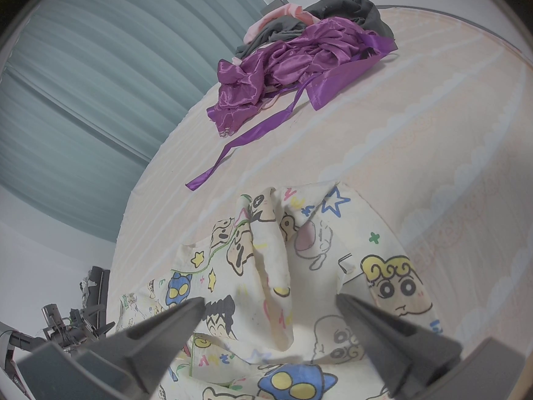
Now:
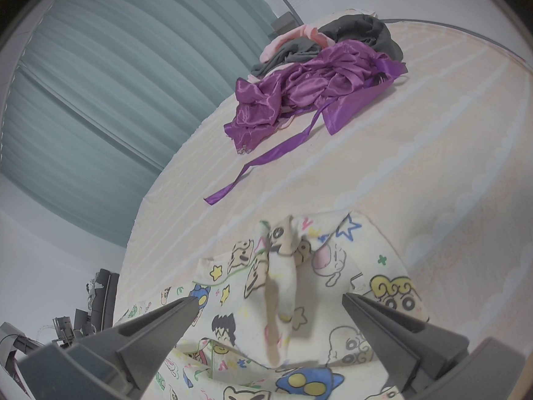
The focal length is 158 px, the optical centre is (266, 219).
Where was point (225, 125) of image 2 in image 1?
[208, 109]
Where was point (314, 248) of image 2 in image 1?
[298, 223]
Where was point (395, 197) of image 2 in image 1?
[386, 168]
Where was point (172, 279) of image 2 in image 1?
[156, 270]
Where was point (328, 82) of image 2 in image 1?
[312, 58]
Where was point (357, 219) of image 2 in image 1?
[345, 193]
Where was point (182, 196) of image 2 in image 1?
[166, 185]
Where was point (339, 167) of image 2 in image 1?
[324, 140]
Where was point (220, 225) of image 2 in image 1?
[200, 210]
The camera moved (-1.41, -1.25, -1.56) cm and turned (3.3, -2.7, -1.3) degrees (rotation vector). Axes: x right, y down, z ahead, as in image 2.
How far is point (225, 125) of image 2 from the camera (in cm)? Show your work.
Same point in image 1: (208, 109)
Lens distortion: too large to triangulate
Estimated depth: about 36.1 cm
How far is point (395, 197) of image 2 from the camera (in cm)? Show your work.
Same point in image 1: (386, 168)
Lens distortion: too large to triangulate
Estimated depth: about 11.8 cm
